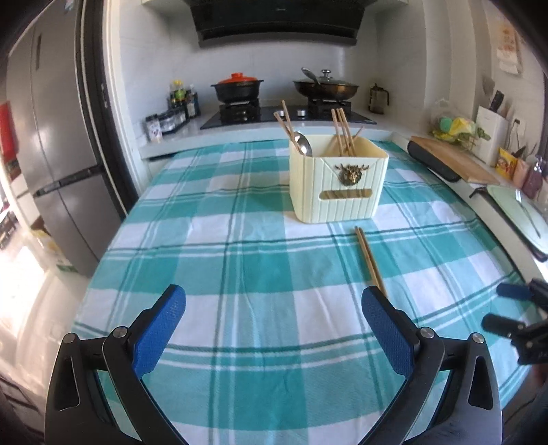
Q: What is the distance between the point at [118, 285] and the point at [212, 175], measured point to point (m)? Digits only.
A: 0.366
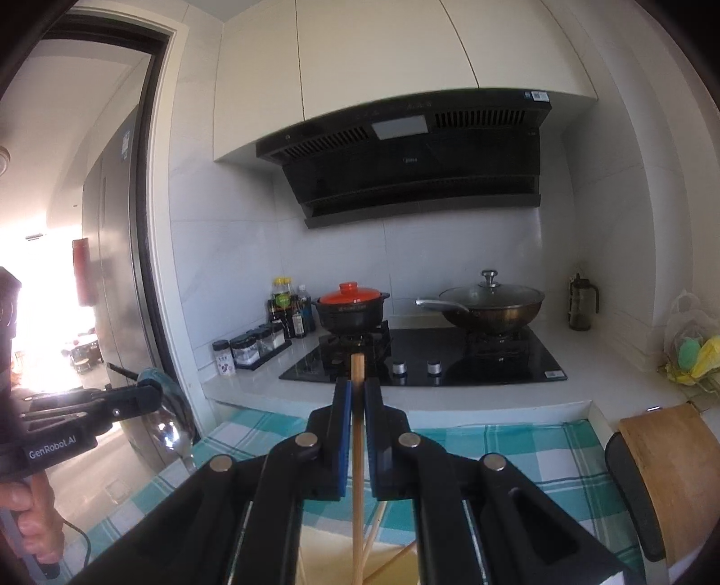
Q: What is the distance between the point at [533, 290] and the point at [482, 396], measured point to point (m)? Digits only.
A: 0.369
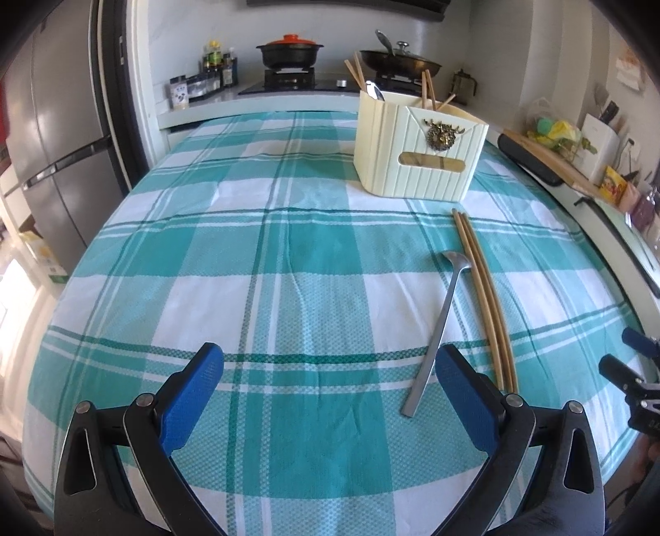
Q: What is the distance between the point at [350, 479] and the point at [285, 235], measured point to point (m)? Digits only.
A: 0.220
